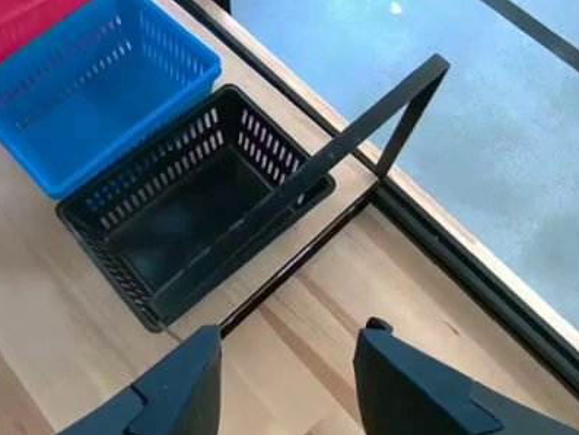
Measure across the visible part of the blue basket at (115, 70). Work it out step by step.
Physical size ≈ 15.6 cm
Edge pixels: (9, 148), (179, 25)
Apparent size = √((179 − 9)² + (148 − 25)²) = 210 px
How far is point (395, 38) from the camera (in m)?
1.616
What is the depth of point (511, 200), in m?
1.365
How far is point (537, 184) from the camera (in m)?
1.383
